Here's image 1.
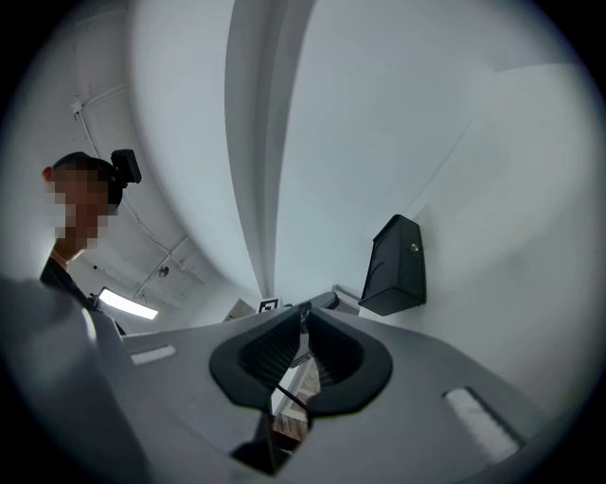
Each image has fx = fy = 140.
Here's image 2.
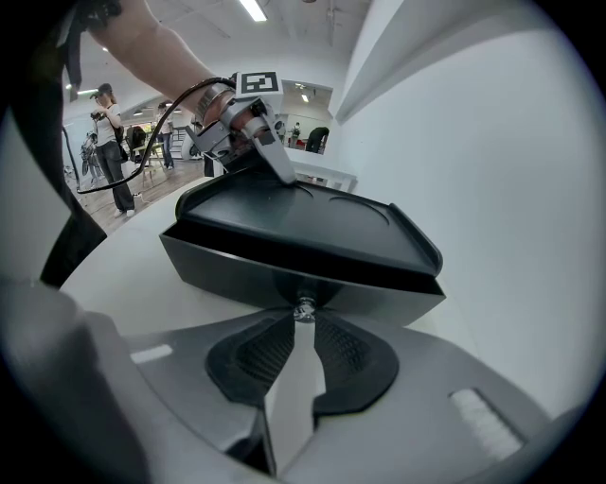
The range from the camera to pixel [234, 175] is 0.16 metres.
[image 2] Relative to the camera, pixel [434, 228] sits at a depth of 0.25 metres.
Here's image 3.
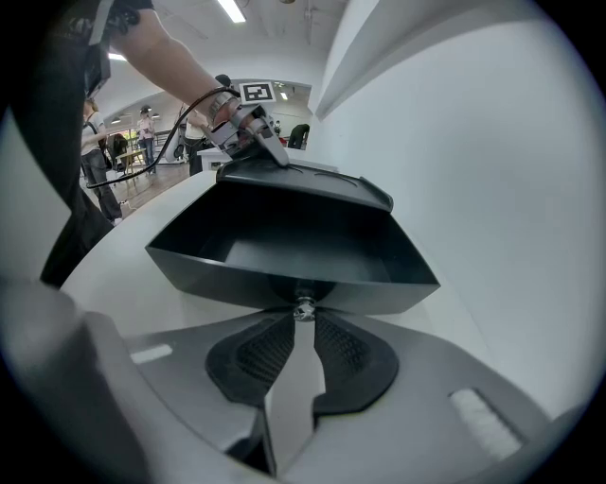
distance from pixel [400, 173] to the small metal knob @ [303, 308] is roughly 0.43 metres
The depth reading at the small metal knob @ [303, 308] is 0.10 metres.
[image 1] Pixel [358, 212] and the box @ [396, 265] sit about 0.36 metres from each other.
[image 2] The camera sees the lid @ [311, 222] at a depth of 0.12 metres.
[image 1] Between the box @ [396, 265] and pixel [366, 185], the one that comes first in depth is the box @ [396, 265].
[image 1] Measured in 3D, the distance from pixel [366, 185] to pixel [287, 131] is 0.36 metres.
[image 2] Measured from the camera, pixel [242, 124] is 0.15 metres away.
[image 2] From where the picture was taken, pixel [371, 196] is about 0.61 metres away.
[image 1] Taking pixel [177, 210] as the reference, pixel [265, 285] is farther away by 0.63 metres.
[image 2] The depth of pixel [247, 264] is 0.10 metres.
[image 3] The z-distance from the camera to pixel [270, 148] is 0.22 metres.
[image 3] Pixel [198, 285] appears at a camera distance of 0.11 metres.
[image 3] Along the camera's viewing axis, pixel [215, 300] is 0.11 metres out.
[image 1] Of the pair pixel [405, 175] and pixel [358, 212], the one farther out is pixel [358, 212].
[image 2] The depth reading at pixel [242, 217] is 0.11 metres.
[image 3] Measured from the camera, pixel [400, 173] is 0.34 metres away.
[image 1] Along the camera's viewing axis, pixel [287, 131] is 0.45 metres out.
